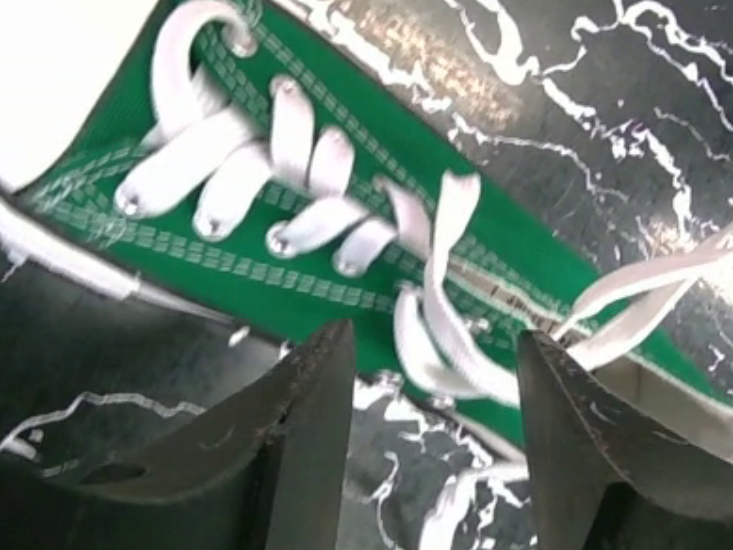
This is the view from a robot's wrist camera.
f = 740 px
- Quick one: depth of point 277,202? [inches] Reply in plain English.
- Point 277,202 sits about 7.0in away.
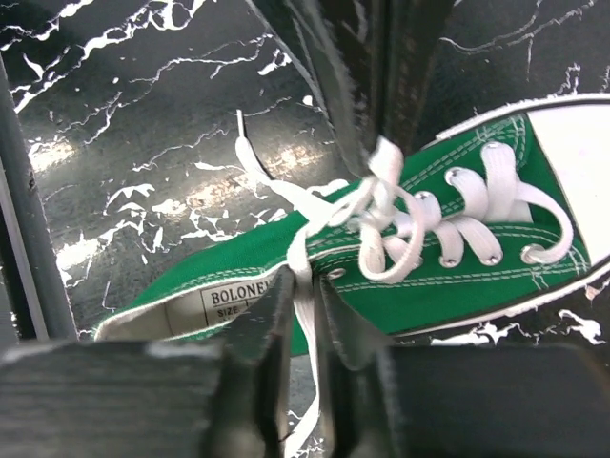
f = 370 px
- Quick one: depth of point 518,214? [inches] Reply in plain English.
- Point 518,214 sits about 6.0in away.
